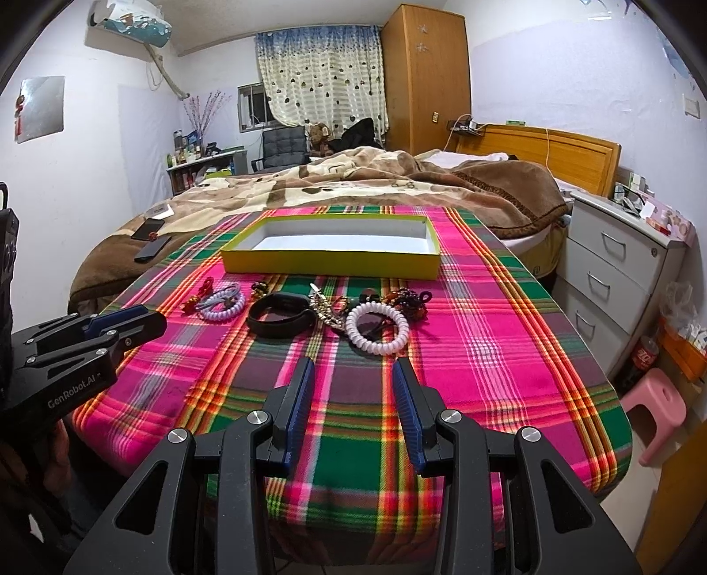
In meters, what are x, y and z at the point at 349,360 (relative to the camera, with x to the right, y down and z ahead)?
(-0.002, 0.050, 0.210)

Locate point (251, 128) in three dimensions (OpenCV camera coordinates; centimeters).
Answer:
(-105.5, -177.7, 234.1)

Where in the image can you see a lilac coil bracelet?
(221, 305)

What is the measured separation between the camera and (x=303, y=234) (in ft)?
1.486

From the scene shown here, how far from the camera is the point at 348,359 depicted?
0.211 m

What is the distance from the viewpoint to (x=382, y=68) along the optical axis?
2028 mm

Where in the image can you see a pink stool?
[659, 407]

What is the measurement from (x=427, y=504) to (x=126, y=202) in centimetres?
235.2

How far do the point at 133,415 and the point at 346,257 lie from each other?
0.892 ft

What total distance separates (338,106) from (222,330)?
2.881m

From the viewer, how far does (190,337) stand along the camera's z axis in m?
0.236

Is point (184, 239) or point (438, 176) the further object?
point (438, 176)

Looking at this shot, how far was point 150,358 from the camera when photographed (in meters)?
0.207

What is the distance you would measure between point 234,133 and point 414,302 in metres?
2.993

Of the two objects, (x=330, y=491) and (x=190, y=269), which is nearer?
(x=330, y=491)

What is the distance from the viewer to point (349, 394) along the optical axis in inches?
7.12

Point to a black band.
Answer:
(283, 314)

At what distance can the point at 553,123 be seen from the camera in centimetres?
96.1

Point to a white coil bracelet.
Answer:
[378,330]

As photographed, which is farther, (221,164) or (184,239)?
(221,164)

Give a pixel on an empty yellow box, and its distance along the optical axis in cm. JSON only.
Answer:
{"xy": [329, 263], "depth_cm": 31.8}

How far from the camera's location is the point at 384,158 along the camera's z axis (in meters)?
1.411
